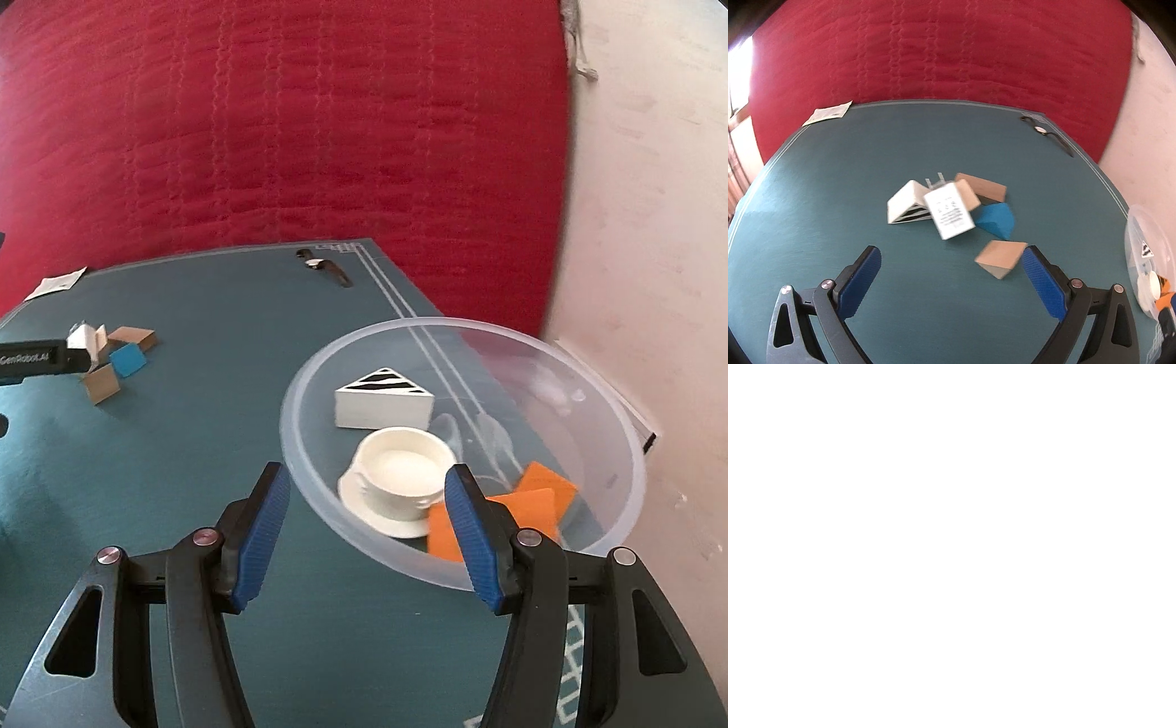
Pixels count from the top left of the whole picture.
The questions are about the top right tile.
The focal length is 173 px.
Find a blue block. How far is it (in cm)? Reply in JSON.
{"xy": [997, 220], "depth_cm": 15.6}
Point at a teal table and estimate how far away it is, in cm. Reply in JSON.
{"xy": [868, 157], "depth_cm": 23.6}
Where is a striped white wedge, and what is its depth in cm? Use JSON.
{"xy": [907, 206], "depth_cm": 15.3}
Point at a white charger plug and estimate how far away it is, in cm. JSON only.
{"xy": [949, 214], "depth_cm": 14.2}
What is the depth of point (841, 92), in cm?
37.5
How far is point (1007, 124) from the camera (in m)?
0.37
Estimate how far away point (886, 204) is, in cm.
17.9
